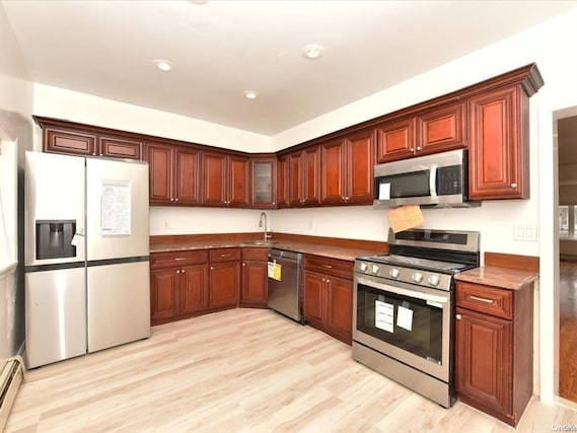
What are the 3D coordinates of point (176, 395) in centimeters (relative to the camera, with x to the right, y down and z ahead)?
(-82, 131, 203)

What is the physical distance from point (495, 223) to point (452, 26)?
1556mm

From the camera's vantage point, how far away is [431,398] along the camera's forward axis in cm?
201

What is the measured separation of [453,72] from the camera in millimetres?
2578

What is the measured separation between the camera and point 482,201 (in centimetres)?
230

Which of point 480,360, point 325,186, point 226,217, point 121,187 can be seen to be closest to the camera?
point 480,360

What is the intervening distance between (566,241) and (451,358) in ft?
30.9

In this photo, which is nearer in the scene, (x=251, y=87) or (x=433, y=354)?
(x=433, y=354)

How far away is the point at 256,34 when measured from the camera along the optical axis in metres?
2.18

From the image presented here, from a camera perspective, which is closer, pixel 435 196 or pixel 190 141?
pixel 435 196

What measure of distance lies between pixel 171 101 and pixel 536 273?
3992mm

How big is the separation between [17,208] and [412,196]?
3.40 meters

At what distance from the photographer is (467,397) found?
1931 millimetres

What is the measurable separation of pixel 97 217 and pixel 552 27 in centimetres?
402

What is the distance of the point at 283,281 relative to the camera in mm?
3544

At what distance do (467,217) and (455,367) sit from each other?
1227mm

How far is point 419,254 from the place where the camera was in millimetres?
2690

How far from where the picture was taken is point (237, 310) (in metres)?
3.82

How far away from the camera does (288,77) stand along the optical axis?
2869mm

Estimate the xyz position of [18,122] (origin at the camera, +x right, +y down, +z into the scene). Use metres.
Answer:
(-2.30, -0.80, 2.34)

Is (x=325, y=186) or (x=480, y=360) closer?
(x=480, y=360)

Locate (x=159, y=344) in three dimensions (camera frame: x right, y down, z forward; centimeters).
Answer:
(-132, 130, 283)

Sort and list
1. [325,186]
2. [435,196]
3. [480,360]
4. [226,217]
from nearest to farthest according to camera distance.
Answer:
1. [480,360]
2. [435,196]
3. [325,186]
4. [226,217]
